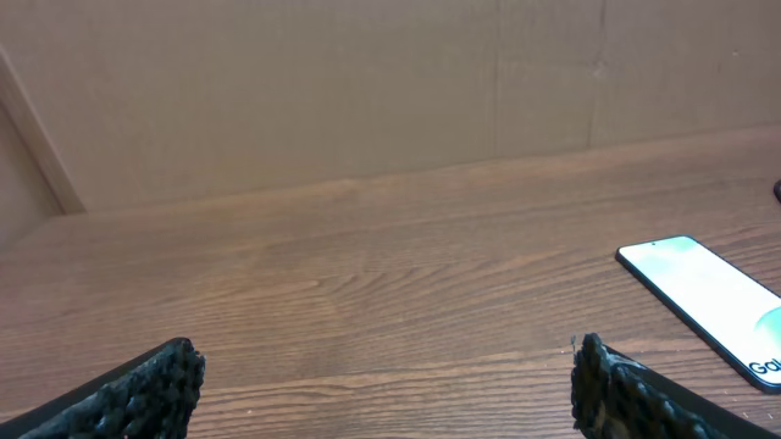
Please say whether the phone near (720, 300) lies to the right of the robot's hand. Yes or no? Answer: yes
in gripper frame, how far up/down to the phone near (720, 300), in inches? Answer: down 4.7 inches
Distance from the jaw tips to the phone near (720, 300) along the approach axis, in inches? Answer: ~7.0 inches
